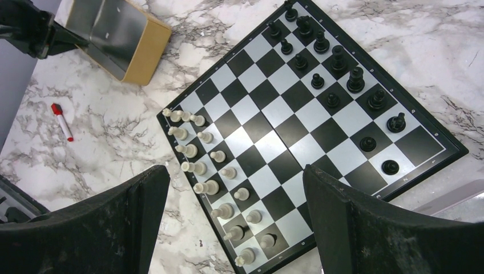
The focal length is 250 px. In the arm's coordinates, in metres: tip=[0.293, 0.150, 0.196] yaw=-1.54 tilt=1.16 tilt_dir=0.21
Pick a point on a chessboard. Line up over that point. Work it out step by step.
Chessboard: at (296, 104)
Spot straight below the gripper: (291, 185)
Offset right in the image ≈ 0.012 m
Offset up in the image ≈ 0.100 m
Image right, in the arm's axes = (cos(yaw), sin(yaw)) = (cos(-1.54), sin(-1.54)) = (0.031, -1.000)
Image up, in the arm's axes = (-sin(yaw), cos(yaw)) = (1.000, 0.031)
Move = offset right × image right + offset up × image up = 0.012 × (0.031, -1.000) + 0.100 × (1.000, 0.031) = (0.100, -0.009) m
Goal = tip + move = (0.293, 0.150) + (0.100, -0.009) = (0.393, 0.141) m
Length of the move = √(0.100² + (-0.009)²) = 0.100 m
Lined up before moving (within 0.02 m)? 0.100 ≥ 0.02, so no
